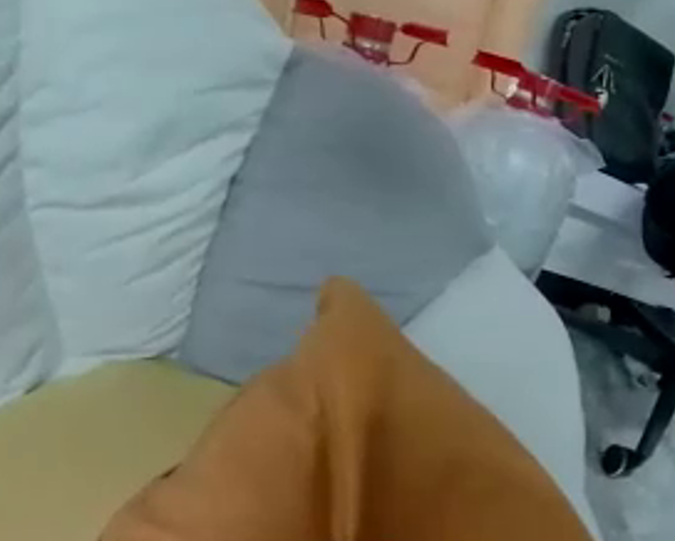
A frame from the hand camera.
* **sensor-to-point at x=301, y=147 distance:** 32.1 centimetres
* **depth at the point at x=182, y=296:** 31.3 centimetres
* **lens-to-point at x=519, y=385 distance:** 29.7 centimetres
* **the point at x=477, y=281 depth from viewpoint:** 34.5 centimetres
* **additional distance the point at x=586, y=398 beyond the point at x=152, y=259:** 38.7 centimetres
